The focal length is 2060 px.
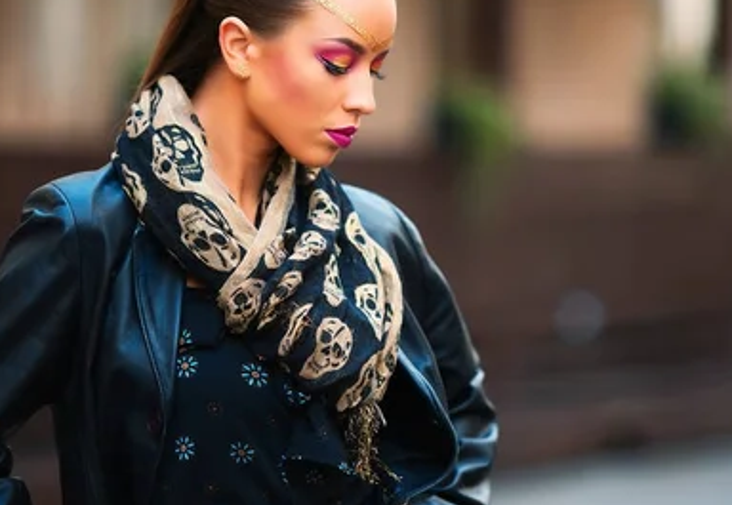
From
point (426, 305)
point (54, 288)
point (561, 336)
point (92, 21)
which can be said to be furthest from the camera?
point (561, 336)

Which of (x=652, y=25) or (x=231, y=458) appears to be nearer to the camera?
(x=231, y=458)

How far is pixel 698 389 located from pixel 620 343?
0.76 meters

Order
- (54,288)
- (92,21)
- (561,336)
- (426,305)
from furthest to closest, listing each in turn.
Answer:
(561,336)
(92,21)
(426,305)
(54,288)

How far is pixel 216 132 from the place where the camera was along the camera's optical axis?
105 inches

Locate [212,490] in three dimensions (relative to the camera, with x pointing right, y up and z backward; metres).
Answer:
(-0.19, -0.30, -2.59)

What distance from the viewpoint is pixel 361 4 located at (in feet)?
8.44

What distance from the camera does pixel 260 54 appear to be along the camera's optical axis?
2597mm

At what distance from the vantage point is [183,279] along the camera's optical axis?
2.61 m

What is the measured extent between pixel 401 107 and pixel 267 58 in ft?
35.7

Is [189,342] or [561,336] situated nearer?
[189,342]

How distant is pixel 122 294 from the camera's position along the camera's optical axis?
2.57 meters

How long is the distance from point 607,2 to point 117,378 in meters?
12.6

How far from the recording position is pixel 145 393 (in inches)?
100

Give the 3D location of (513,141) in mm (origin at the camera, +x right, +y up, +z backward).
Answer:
(929, 695, -12998)

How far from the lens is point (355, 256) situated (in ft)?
8.95

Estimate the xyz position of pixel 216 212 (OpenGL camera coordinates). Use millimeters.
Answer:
(-185, 50, -2557)

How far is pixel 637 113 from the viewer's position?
15.3 metres

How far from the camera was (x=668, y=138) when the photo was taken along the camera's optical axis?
15.5 meters

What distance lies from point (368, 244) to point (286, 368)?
0.24m

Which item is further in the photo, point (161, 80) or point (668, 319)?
point (668, 319)

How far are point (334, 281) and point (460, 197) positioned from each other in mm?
10176

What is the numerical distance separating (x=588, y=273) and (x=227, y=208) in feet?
38.3
